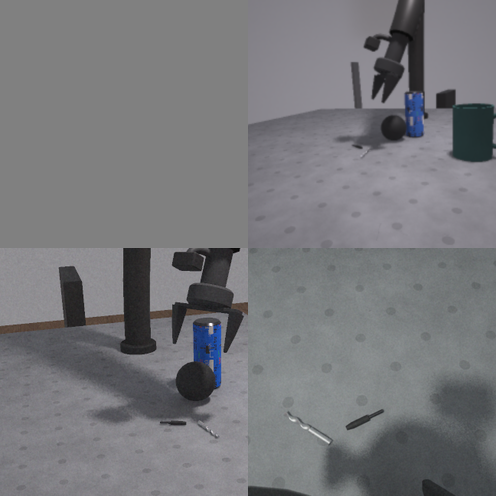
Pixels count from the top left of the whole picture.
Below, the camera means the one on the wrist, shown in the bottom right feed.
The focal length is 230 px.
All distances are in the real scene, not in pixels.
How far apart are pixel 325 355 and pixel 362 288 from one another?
11.8 centimetres

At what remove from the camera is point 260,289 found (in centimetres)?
32.4

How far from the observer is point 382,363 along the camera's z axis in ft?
0.917

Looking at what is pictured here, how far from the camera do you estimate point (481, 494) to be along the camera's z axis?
0.735 ft

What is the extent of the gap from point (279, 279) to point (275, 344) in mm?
111

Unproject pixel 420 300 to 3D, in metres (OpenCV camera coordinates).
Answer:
(0.068, -0.100, 0.321)

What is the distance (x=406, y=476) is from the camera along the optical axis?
229 mm

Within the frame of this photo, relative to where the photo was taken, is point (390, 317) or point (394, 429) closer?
point (394, 429)

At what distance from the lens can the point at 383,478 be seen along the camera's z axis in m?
0.227

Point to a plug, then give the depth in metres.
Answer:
[362, 420], 0.243 metres

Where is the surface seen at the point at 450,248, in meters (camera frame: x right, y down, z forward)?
(0.124, -0.194, 0.365)

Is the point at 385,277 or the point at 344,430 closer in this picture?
the point at 344,430

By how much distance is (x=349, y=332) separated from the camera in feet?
0.974

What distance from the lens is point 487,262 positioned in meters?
0.354

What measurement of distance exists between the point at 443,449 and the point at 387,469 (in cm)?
6.2

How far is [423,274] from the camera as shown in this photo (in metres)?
0.342

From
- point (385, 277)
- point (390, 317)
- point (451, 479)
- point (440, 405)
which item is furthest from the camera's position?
point (385, 277)

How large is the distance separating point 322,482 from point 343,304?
0.729 feet
